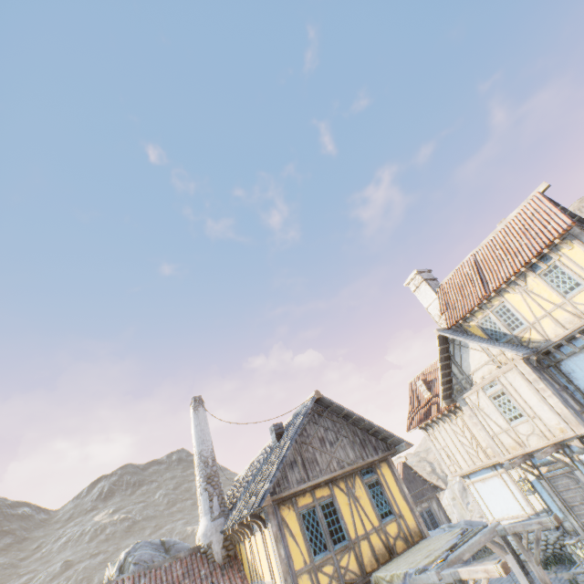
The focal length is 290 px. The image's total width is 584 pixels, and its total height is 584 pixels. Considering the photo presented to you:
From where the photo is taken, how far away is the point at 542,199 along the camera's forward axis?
43.9ft

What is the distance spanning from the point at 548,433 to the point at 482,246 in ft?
30.3

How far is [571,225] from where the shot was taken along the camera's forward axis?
11055 millimetres

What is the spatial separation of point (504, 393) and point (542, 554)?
7.75m

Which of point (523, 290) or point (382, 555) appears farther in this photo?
point (523, 290)

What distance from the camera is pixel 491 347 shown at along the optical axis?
42.0 feet

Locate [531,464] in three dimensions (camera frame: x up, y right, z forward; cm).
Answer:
(-725, 1004, 1224)

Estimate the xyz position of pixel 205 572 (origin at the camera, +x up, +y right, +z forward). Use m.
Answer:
(-10.89, -3.35, 11.33)

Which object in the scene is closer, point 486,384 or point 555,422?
point 555,422

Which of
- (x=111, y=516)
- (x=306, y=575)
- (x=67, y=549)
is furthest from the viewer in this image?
(x=111, y=516)

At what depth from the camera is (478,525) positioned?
728 inches

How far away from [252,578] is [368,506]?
5015 mm

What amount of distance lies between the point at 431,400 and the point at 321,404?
953 centimetres

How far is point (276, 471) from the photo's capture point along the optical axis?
968cm

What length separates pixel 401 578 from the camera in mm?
8273

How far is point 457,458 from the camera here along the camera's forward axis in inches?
647

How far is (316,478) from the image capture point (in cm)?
1057

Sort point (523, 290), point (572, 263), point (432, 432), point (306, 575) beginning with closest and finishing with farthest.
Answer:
point (306, 575)
point (572, 263)
point (523, 290)
point (432, 432)

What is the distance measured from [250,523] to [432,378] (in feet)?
45.7

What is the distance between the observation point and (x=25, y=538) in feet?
230

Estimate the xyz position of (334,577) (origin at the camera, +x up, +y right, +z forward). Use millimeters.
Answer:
(-8850, 1317, 9062)

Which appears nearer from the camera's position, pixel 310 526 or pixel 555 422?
pixel 310 526

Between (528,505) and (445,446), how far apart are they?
13.3 ft
